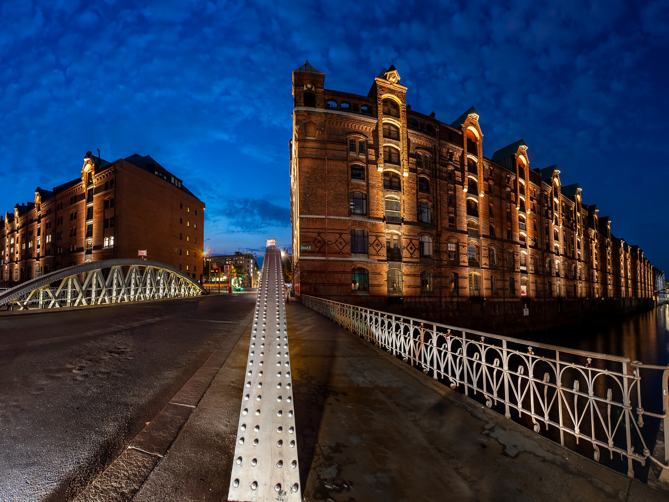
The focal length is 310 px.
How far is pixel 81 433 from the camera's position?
3511 millimetres

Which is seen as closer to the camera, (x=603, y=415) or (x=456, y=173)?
(x=603, y=415)

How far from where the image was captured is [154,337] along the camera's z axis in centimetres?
901

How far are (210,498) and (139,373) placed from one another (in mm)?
4367

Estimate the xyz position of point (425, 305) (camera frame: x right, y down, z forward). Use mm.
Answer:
(7046, 4191, 24257)

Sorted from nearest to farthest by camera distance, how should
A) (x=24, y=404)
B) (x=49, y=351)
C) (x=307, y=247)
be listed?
(x=24, y=404)
(x=49, y=351)
(x=307, y=247)

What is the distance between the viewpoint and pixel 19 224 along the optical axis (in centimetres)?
5942

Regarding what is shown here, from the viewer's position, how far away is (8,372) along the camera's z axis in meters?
5.49

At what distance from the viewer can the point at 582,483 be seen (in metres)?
2.82

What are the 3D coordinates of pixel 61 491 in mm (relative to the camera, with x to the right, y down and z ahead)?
(-2409, 2111, 2584)

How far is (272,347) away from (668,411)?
3594 millimetres

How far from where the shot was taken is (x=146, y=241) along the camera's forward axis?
39.5m

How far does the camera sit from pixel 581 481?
2.84 meters

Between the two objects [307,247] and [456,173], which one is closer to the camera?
[307,247]

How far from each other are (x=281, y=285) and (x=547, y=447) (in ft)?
11.4

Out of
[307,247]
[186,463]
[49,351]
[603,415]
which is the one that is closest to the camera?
[186,463]

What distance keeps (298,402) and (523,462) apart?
2.67 m

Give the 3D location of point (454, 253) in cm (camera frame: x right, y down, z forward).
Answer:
(1062, 17, 2790)

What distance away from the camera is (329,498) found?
2.44 m

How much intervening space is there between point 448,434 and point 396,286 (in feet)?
69.7

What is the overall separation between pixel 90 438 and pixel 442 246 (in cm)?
2650

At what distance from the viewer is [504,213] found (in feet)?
108

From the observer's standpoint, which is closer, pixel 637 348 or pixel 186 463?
pixel 186 463
